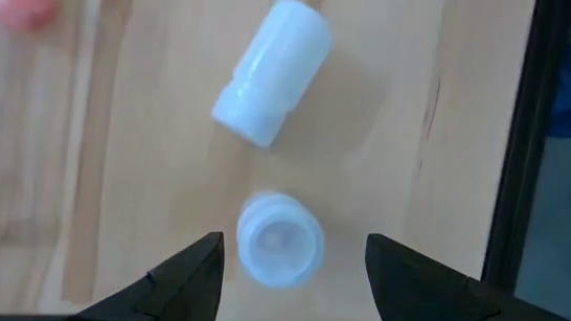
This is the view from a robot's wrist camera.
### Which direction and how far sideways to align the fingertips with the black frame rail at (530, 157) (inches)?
right: 5.2 in

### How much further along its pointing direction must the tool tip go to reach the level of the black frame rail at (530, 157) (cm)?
8.2 cm

